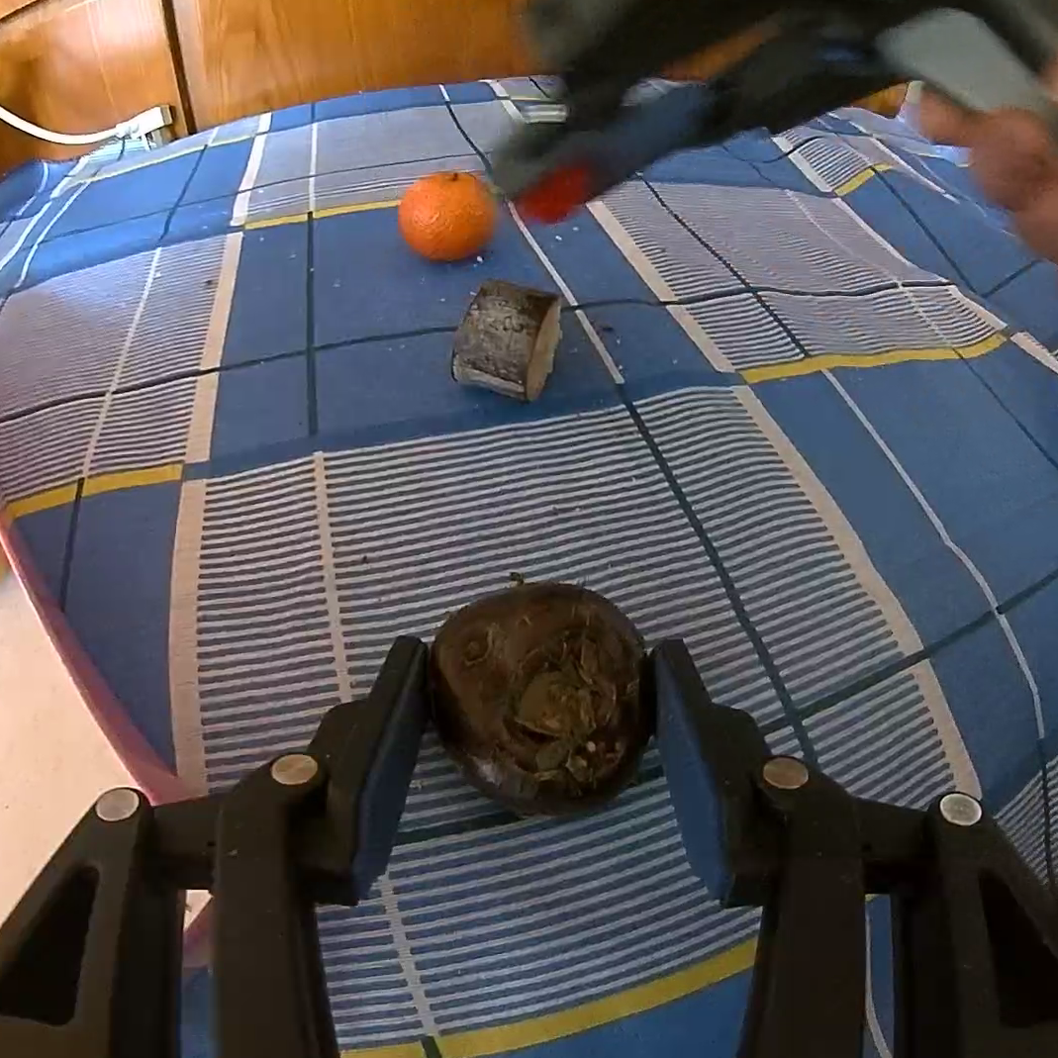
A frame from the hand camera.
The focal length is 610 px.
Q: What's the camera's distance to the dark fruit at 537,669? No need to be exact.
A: Roughly 10 centimetres
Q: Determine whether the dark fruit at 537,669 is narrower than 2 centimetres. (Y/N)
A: N
